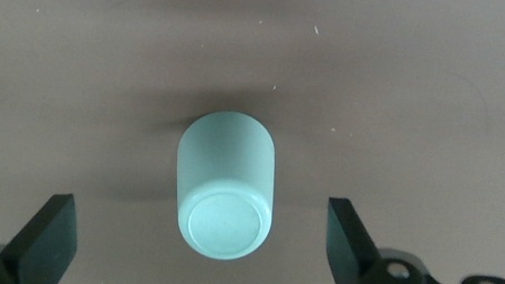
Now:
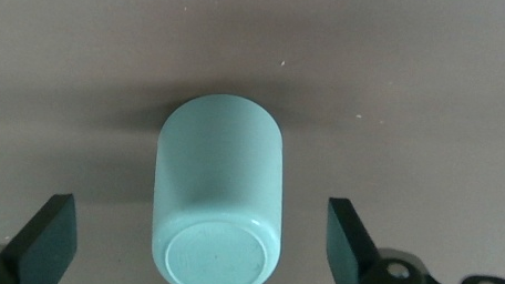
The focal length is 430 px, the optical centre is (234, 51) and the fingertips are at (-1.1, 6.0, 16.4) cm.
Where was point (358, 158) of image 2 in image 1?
[333, 162]
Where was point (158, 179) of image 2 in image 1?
[180, 170]
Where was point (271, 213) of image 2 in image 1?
[265, 192]
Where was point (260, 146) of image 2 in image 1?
[257, 147]
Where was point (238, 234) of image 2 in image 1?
[241, 204]
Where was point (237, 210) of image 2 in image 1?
[239, 186]
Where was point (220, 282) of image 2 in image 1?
[228, 244]
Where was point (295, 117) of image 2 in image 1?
[284, 130]
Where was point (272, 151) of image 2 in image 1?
[267, 152]
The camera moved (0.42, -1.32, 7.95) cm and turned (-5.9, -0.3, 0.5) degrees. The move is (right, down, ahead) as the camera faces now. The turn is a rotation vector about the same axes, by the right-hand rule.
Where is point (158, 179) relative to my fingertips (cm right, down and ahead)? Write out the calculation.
Same point in image 1: (180, 170)
Lens distortion: small
Corrected for the turn = (180, 170) rotated by (5.9, 0.3, -0.5) degrees = (184, 124)
Shift in y = 124 - 179 = -55 px
Pixels from centre = 124 - 51 = 73 px
Depth = (focal length × move down - pixels from centre × move ahead) / shift = (430 × (-1.32) - 73 × 7.95) / (-55) = (-567.6 - 580.35) / (-55) = -1147.95 / (-55) = 20.9 cm
Right of the camera = (x - centre x) × depth / focal length = (158 - 234) × 20.9 / 430 = -3.7 cm
Down from the camera = (y - centre y) × depth / focal length = (179 - 51) × 20.9 / 430 = 6.2 cm
From the fingertips = (right, down, depth) - fingertips = (-3.7, 6.2, 20.9) - (-1.1, 6.0, 16.4) = (-2.6, 0.2, 4.5) cm
Between the fingers? no
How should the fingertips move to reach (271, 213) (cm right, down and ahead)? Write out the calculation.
Same point in image 1: (265, 192)
Lens distortion: small
Corrected for the turn = (265, 192) rotated by (5.9, 0.3, -0.5) degrees = (267, 144)
Shift in y = 144 - 213 = -69 px
Pixels from centre = 144 - 51 = 93 px
Depth = (focal length × move down - pixels from centre × move ahead) / shift = (430 × (-1.32) - 93 × 7.95) / (-69) = (-567.6 - 739.35) / (-69) = -1306.95 / (-69) = 18.9 cm
Right of the camera = (x - centre x) × depth / focal length = (271 - 234) × 18.9 / 430 = 1.6 cm
Down from the camera = (y - centre y) × depth / focal length = (213 - 51) × 18.9 / 430 = 7.1 cm
From the fingertips = (right, down, depth) - fingertips = (1.6, 7.1, 18.9) - (-1.1, 6.0, 16.4) = (2.7, 1.1, 2.5) cm
Between the fingers? no
